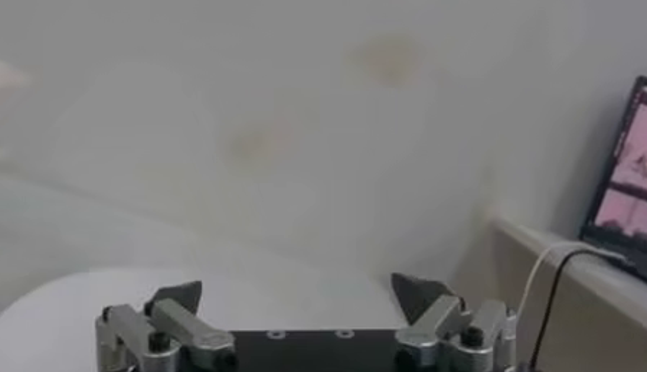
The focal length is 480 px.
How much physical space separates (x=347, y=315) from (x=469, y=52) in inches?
16.21

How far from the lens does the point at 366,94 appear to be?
2.284 ft

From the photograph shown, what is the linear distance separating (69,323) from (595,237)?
2.391 ft

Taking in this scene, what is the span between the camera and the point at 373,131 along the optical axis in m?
0.712

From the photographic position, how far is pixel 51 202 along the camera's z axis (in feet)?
1.952

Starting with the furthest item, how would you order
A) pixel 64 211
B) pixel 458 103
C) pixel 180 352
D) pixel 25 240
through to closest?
pixel 458 103 → pixel 64 211 → pixel 25 240 → pixel 180 352

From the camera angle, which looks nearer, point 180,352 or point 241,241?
point 180,352

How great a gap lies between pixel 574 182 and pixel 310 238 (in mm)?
430

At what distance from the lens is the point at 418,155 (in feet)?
2.406

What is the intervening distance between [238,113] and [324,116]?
0.125 metres

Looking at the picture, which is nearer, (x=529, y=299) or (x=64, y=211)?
(x=64, y=211)

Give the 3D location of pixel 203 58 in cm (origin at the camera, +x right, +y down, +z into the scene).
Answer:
(-16.7, -17.7, 64.4)

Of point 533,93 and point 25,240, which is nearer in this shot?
point 25,240

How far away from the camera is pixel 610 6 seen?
0.728 m

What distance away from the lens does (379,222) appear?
750mm

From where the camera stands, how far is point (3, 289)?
0.395 metres

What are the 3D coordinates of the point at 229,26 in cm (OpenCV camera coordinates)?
(-13.0, -21.9, 64.0)

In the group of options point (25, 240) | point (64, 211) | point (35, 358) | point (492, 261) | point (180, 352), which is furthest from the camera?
point (492, 261)

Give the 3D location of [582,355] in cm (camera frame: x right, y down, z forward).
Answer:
(42.2, 27.7, 82.1)

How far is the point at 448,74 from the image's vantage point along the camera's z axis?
710mm

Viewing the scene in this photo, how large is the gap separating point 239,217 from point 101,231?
206 mm

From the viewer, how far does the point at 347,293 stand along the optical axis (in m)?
0.665

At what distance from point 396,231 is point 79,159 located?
0.487 m
